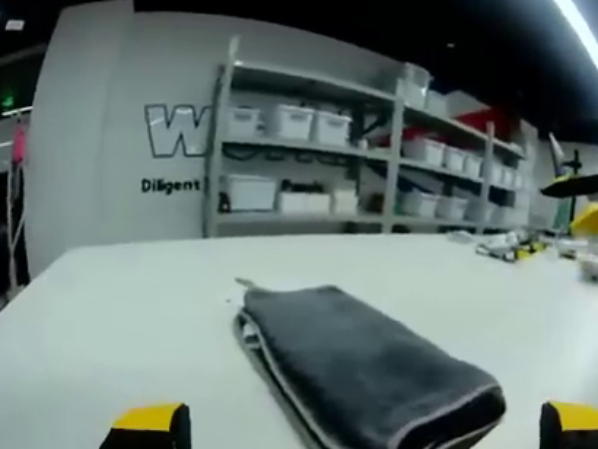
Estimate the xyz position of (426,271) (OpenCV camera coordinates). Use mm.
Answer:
(329, 119, 746)

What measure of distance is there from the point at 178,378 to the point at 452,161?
3.626 meters

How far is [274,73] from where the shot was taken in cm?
230.7

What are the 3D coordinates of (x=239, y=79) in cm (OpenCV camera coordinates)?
(-55.2, -125.1, 244.0)

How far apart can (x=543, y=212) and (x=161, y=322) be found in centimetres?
580.9

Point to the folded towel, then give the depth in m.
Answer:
(363, 376), 0.251 m

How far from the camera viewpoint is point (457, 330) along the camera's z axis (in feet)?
1.343

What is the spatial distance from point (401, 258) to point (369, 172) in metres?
2.842

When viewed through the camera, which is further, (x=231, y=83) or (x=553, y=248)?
(x=231, y=83)

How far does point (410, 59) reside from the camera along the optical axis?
337.4 cm

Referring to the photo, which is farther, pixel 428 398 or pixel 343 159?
pixel 343 159

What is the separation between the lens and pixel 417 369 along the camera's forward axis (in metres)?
0.251

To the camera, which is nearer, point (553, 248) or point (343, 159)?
point (553, 248)

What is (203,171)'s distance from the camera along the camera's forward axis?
2757 mm

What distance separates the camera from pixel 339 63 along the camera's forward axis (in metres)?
3.117

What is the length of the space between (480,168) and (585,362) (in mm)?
3933

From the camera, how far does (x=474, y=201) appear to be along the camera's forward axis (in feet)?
12.351

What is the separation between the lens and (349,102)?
10.068 ft
